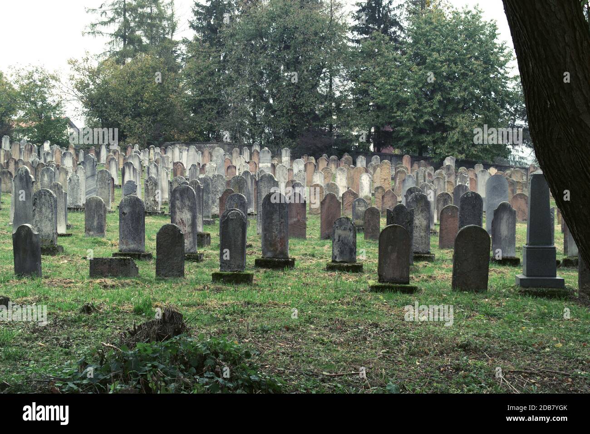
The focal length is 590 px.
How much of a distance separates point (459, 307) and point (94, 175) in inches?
532

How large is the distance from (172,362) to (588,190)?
3.30 metres

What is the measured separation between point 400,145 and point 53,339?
30786 millimetres

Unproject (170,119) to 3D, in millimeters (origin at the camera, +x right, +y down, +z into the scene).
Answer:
(-8294, -6505, 39406)

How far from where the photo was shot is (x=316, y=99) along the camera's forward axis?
3512 cm

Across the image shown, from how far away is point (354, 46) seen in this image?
37094mm

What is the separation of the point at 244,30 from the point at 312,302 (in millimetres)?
29886

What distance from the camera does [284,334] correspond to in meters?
6.64

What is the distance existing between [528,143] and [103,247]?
30.4 m

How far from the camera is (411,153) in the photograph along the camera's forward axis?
37469mm

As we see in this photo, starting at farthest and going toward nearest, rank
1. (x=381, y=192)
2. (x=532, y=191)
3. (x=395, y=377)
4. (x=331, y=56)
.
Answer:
(x=331, y=56)
(x=381, y=192)
(x=532, y=191)
(x=395, y=377)

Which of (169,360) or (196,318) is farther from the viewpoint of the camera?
(196,318)

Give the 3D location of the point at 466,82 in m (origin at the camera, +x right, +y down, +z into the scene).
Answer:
(9.18, -7.18, 31.59)

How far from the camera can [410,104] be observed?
32.9m

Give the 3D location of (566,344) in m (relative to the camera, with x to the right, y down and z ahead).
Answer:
(3.02, 1.42, 6.55)

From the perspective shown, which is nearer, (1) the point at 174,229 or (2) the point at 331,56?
(1) the point at 174,229

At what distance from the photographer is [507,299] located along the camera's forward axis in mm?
8688

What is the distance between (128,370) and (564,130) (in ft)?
11.7

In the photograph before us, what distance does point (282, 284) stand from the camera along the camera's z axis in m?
9.43

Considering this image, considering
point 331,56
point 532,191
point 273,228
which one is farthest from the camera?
point 331,56

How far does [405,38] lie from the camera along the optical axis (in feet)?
121

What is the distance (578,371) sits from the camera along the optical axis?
5.69m
